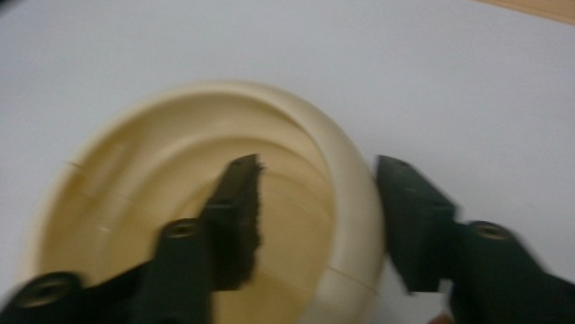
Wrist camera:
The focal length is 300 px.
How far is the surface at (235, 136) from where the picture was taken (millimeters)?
119 mm
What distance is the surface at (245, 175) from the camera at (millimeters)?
84 mm
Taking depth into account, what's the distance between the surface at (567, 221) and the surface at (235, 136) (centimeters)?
17.2 cm
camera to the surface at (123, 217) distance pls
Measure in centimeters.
11.4 cm
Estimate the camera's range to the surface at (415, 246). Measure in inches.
2.7 in
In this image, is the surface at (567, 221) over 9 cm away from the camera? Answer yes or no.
yes
